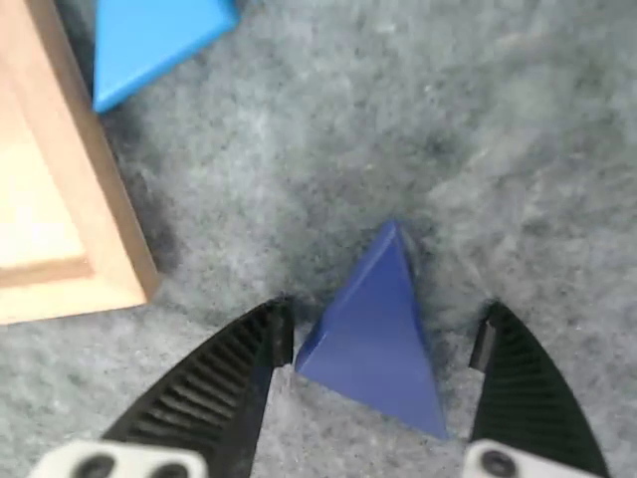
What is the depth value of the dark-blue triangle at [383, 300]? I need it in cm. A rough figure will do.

11 cm

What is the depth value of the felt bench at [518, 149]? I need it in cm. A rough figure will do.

10 cm

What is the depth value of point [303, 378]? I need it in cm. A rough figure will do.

13 cm

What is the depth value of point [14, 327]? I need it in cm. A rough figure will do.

13 cm

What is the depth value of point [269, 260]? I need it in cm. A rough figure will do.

12 cm

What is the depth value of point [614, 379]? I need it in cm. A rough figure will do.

13 cm

